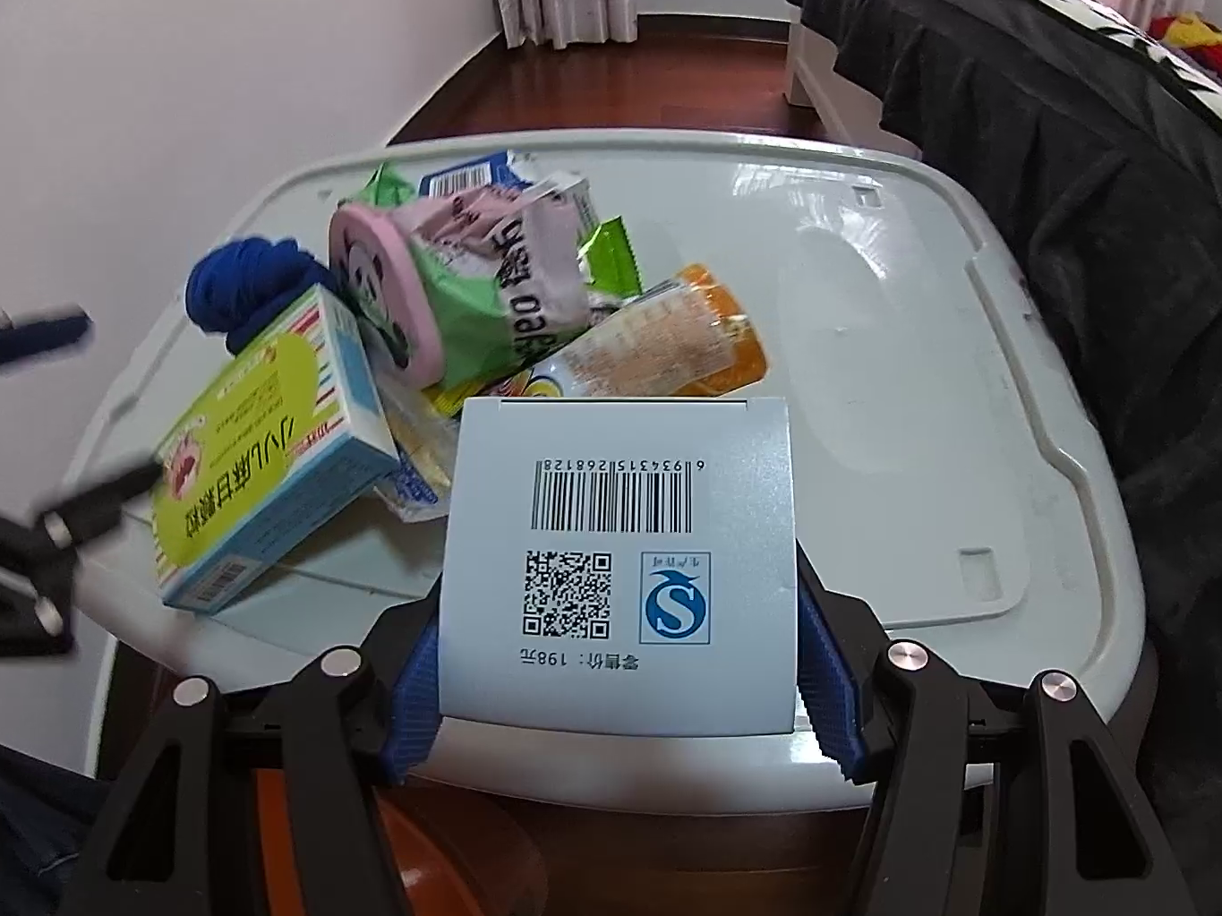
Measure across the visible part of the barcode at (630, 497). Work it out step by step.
True size ≈ 2.8 cm
Opposite edges: (534, 497), (691, 497)
Apparent size = 691 − 534 = 157 px
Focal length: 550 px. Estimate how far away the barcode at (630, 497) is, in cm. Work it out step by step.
Depth = focal length × true size ÷ apparent size = 550 × 2.8 ÷ 157 = 9.8 cm
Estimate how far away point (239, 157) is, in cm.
60.9
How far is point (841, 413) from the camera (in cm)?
24.9
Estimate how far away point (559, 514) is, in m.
0.095
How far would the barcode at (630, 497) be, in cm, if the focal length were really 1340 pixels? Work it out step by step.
Depth = focal length × true size ÷ apparent size = 1340 × 2.8 ÷ 157 = 23.9 cm
